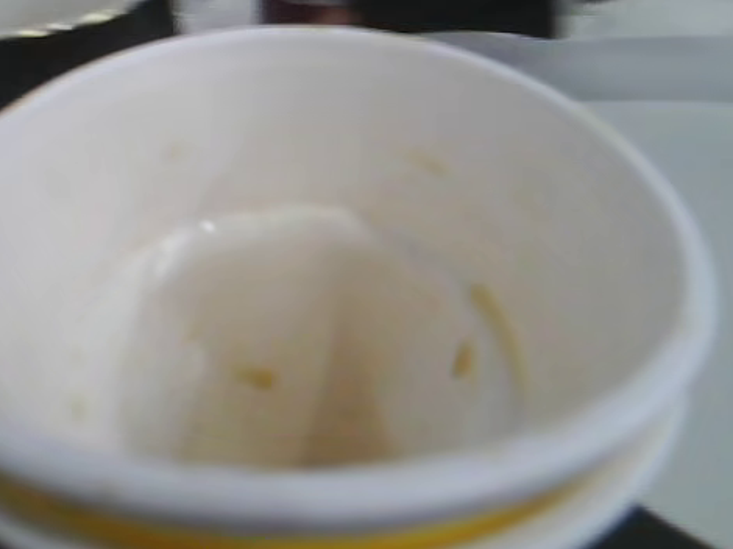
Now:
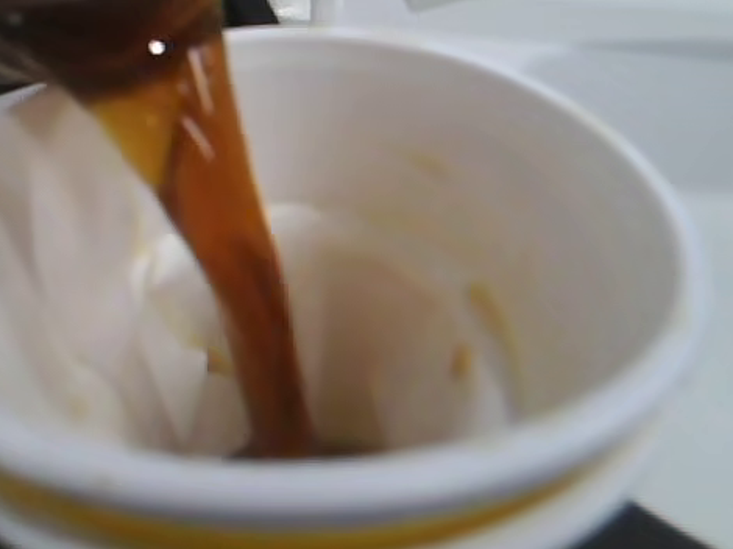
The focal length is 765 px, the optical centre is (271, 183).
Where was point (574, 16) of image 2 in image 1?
out of view
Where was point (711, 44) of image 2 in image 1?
out of view
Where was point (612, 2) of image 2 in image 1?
out of view
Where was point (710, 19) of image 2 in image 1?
out of view
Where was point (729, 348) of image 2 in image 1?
out of view
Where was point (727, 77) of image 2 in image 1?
out of view
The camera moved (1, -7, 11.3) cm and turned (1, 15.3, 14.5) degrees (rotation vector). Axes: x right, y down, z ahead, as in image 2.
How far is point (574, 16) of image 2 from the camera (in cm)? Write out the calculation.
Same point in image 1: out of view, so can't triangulate
Estimated depth: about 35.2 cm
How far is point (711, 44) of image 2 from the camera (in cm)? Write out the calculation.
Same point in image 1: out of view, so can't triangulate
Estimated depth: about 31.9 cm
